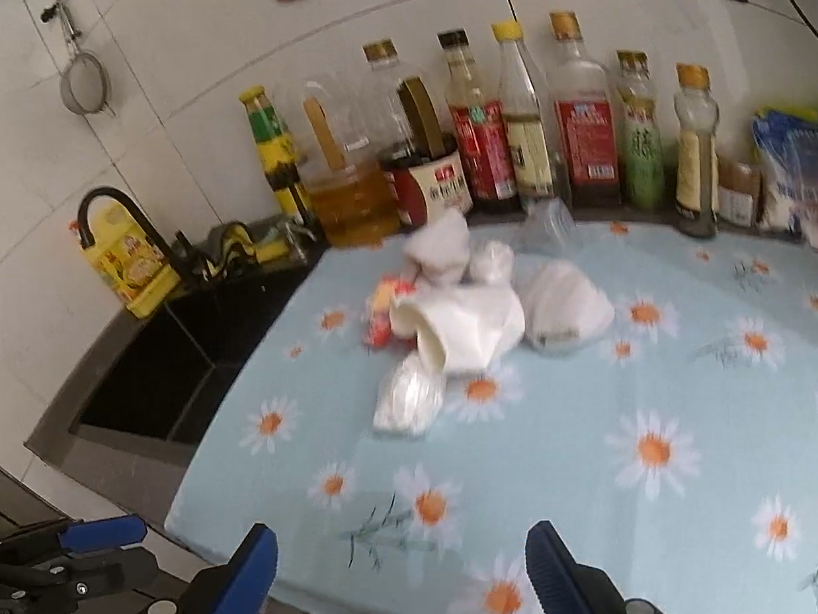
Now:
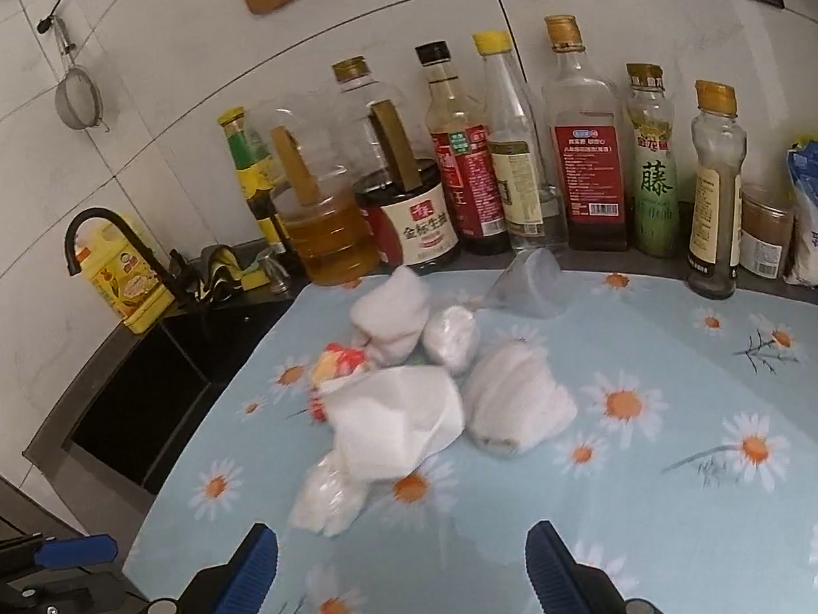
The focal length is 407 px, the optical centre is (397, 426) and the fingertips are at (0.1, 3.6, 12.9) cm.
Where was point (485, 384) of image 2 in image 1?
[539, 292]
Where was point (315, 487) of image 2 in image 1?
[403, 383]
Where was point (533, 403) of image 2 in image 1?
[585, 300]
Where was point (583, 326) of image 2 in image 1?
[600, 261]
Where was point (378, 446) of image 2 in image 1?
[459, 343]
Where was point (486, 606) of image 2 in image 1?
[576, 472]
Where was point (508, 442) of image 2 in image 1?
[569, 332]
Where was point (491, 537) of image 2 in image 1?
[564, 417]
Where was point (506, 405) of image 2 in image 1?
[563, 303]
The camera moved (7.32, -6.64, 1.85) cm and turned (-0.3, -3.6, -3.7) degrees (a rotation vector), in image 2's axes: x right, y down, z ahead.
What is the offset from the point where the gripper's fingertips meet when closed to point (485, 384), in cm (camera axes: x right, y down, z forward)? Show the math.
In image 1: (539, 292)
Lens distortion: too large to triangulate
Depth by eye ≈ 25.1 cm
Right of the camera = (x − centre x) × depth ÷ focal length = (485 − 397) × 25.1 ÷ 407 = 5.4 cm
Down from the camera = (y − centre y) × depth ÷ focal length = (384 − 426) × 25.1 ÷ 407 = -2.6 cm
From the fingertips = (right, down, depth) − fingertips = (5.4, -2.6, 25.1) − (0.1, 3.6, 12.9) = (5.3, -6.2, 12.2) cm
If I closed now, would that point be between the fingertips? no
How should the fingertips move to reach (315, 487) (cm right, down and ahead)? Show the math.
In image 1: (403, 383)
Lens distortion: small
Corrected for the turn = (403, 383) rotated by (0.3, 3.6, 3.7) degrees = (431, 382)
Shift in x = 431 − 315 = 116 px
Pixels from centre = 431 − 397 = 34 px
Depth = (focal length × move right − pixels from centre × move ahead) ÷ shift = (407 × 7.32 − 34 × 1.85) ÷ 116 = (2979.24 − 62.9) ÷ 116 = 2916.34 ÷ 116 = 25.1 cm
Right of the camera ≈ -5.2 cm
Down from the camera ≈ 3.9 cm
From the fingertips = (right, down, depth) − fingertips = (-5.2, 3.9, 25.1) − (0.1, 3.6, 12.9) = (-5.3, 0.3, 12.2) cm
If I closed now, would that point be between the fingertips? no
